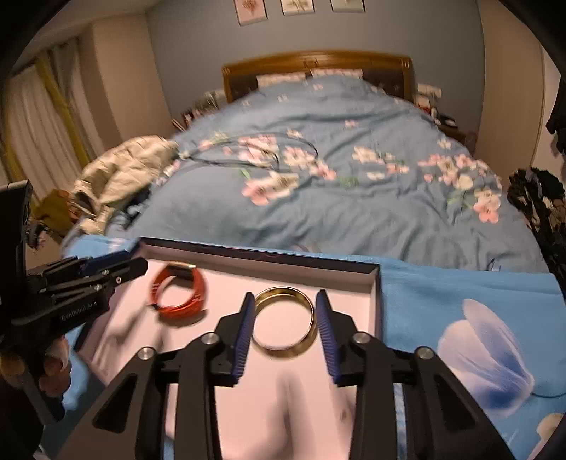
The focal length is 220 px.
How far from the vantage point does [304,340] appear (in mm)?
165

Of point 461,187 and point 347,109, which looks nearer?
point 461,187

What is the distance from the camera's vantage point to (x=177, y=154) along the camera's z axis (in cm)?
85.3

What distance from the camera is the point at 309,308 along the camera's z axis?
0.622 feet

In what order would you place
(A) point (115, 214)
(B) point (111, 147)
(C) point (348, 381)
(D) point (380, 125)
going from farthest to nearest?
1. (B) point (111, 147)
2. (D) point (380, 125)
3. (A) point (115, 214)
4. (C) point (348, 381)

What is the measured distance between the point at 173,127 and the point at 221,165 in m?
2.617

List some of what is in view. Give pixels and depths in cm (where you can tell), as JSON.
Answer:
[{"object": "blue floral duvet", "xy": [318, 177], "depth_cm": 54.5}, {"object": "beige jacket", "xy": [120, 173], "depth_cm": 61.5}, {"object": "tortoiseshell bangle", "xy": [285, 324]}, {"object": "black cable", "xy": [269, 152]}, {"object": "bright blue flowered cloth", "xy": [460, 318], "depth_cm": 15.1}, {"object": "band", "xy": [179, 294]}]

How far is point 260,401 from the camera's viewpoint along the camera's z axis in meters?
0.139

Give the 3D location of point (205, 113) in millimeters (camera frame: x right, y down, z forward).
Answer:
(-898, -1505, 2025)

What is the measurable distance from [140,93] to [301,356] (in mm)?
2896

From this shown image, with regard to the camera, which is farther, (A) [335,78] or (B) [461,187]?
(A) [335,78]

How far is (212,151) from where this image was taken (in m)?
0.582

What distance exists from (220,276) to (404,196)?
0.455 meters

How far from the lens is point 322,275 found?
0.202 meters

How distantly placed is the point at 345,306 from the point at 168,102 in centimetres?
308.7

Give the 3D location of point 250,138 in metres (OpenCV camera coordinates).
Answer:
(-0.113, -0.362, 0.670)

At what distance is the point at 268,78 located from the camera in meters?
1.554

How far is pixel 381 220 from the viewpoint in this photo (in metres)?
0.373
